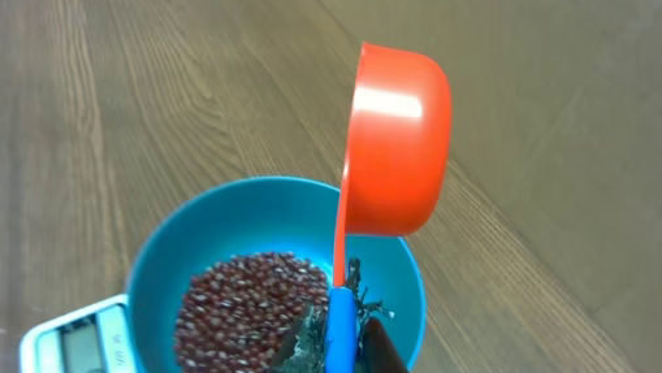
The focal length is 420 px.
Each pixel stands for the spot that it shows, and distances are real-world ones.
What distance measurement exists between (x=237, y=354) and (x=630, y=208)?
32.6 cm

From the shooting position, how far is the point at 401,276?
0.274 metres

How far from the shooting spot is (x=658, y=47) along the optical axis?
11.60 inches

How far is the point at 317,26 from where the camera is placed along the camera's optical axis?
69.8cm

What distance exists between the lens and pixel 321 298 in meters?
0.304

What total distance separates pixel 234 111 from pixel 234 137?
0.154 feet

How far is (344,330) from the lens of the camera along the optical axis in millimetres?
79

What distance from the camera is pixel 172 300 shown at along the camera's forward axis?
270mm

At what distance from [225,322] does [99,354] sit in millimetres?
86

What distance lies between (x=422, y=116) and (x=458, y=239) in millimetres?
342

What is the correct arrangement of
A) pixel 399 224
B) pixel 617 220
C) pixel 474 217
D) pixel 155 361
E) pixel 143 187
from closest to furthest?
pixel 399 224, pixel 155 361, pixel 617 220, pixel 143 187, pixel 474 217

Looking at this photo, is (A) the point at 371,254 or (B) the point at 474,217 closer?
(A) the point at 371,254

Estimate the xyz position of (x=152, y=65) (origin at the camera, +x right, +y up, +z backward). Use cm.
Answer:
(-22.3, 15.2, -54.0)

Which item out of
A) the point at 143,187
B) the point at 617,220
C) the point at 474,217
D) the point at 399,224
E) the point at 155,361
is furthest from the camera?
the point at 474,217

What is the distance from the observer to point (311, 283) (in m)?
0.311

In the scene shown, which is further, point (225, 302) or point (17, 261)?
point (17, 261)

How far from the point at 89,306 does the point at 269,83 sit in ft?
1.120

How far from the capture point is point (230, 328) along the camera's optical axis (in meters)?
0.273

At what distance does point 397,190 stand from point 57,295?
1.029 feet

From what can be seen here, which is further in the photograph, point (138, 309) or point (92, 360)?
point (92, 360)

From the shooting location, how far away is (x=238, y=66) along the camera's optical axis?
0.573 m

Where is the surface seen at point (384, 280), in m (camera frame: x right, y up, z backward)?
(0.037, -0.064, -0.290)

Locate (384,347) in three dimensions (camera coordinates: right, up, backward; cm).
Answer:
(0.9, -2.8, -7.4)
